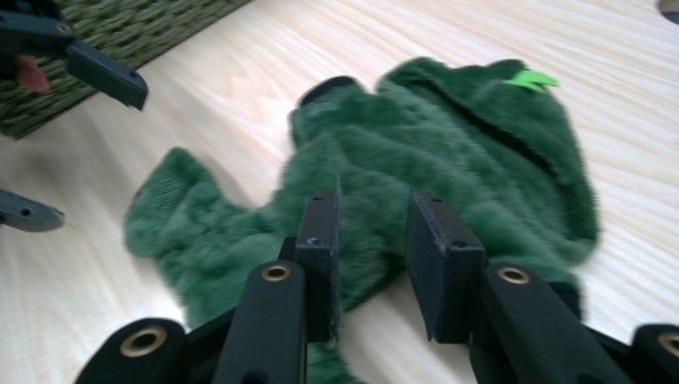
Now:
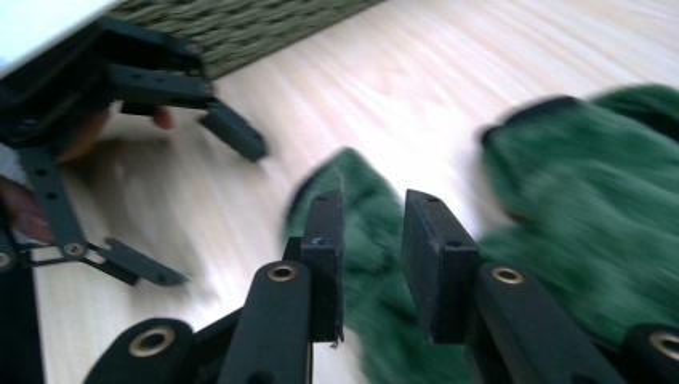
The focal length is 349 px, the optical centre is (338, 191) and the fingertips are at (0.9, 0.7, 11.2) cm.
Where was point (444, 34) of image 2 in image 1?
[281, 35]
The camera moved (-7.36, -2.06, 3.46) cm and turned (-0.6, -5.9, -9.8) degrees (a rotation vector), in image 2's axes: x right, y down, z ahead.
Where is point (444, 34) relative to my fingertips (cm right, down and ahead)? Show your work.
In image 1: (281, 35)
Lens distortion: small
Without the rotation = (281, 35) rotated by (0.6, 5.9, 9.8) degrees = (345, 27)
Disparity in x = 345 - 444 = -99 px
Pixels from centre = 345 - 338 = 7 px
Depth = (focal length × move right - pixels from centre × move ahead) / disparity = (349 × (-7.36) - 7 × 3.46) / (-99) = (-2568.64 - 24.22) / (-99) = -2592.86 / (-99) = 26.2 cm
Right of the camera = (x - centre x) × depth / focal length = (444 - 338) × 26.2 / 349 = 8.0 cm
Down from the camera = (y - centre y) × depth / focal length = (34 - 191) × 26.2 / 349 = -11.8 cm
Offset = (right, down, depth) - fingertips = (8.0, -11.8, 26.2) - (0.9, 0.7, 11.2) = (7.1, -12.5, 15.0) cm
Between the fingers? no
